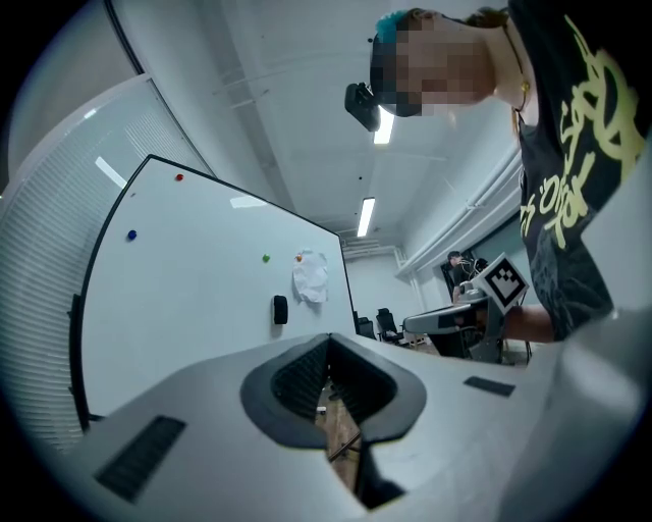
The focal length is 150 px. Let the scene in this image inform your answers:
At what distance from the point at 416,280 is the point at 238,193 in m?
3.962

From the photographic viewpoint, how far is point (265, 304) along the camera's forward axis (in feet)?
1.798

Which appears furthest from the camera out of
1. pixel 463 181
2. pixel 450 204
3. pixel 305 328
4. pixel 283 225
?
pixel 450 204

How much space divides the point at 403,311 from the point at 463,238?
6.958 feet

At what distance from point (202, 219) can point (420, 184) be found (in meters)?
3.273

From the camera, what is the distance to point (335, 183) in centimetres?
258.5

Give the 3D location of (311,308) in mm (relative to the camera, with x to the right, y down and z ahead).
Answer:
(-74, 223, 704)

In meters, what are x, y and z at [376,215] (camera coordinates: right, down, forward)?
(1.119, -1.031, 3.329)

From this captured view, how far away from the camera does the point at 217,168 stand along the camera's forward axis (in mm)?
1261

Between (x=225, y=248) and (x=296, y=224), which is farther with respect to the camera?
(x=296, y=224)

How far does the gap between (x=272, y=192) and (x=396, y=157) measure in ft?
7.276

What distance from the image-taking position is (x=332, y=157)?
84.12 inches

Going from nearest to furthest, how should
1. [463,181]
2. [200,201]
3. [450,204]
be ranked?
[200,201] < [463,181] < [450,204]

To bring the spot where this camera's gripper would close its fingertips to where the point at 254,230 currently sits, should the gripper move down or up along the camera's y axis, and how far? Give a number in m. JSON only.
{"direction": "up", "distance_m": 0.180}

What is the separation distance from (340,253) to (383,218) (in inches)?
111.76

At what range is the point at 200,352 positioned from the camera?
1.103 feet

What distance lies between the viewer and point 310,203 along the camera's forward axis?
3007 millimetres

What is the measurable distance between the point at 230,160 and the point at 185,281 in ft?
5.827

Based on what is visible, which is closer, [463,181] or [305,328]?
[305,328]

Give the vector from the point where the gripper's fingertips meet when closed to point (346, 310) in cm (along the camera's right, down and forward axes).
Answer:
(11.1, 24.2, 78.3)

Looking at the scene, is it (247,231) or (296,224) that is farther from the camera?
(296,224)

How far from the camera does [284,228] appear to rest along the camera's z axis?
28.83 inches

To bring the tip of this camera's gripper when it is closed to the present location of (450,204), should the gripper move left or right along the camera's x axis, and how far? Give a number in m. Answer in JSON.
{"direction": "right", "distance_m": 2.106}

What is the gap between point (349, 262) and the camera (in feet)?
12.871

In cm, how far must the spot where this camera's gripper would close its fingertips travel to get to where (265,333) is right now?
50.7

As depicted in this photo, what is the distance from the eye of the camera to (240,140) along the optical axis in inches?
59.91

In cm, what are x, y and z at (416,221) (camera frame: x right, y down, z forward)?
(207.9, -91.9, 325.3)
